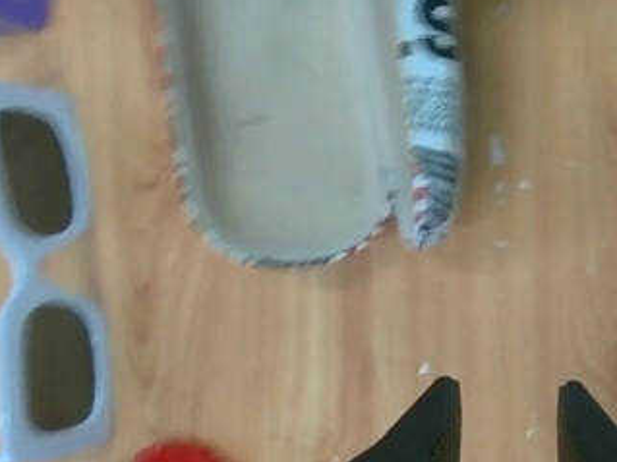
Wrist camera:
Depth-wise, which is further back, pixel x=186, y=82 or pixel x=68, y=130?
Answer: pixel x=68, y=130
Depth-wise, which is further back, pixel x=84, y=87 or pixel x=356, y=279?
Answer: pixel x=84, y=87
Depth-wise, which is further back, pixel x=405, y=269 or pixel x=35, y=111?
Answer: pixel x=35, y=111
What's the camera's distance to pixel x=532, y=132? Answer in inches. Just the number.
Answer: 8.8
